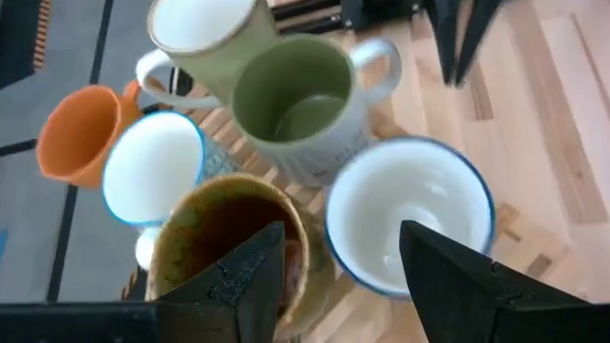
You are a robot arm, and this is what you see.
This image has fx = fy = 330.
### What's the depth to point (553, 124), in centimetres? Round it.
40 cm

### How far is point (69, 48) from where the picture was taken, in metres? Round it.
2.28 m

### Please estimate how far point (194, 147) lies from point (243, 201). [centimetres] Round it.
5 cm

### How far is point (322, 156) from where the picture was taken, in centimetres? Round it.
23 cm

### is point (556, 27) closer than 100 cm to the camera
yes

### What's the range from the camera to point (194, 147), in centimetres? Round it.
22 cm

